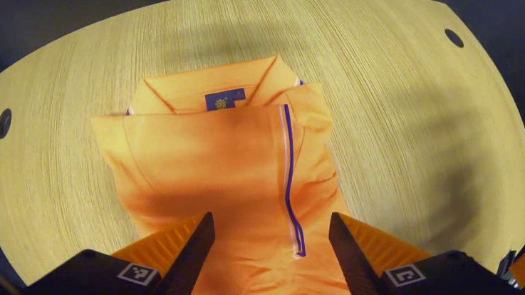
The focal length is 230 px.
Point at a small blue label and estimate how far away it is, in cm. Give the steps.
Location: (224, 100)
Edge pixels: (206, 103), (245, 96)
Span in the image = sqrt((245 - 206)^2 + (103 - 96)^2) = 40 px
Real span ≈ 4.1 cm
Distance from the camera = focal length * real span / span in the image = 230 * 4.1 / 40 = 23.6 cm
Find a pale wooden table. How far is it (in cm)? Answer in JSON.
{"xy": [428, 135], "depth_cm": 24.8}
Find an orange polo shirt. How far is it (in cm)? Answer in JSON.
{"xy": [215, 169], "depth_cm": 18.8}
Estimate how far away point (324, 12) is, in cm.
30.7
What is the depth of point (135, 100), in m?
0.210
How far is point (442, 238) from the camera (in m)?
0.200
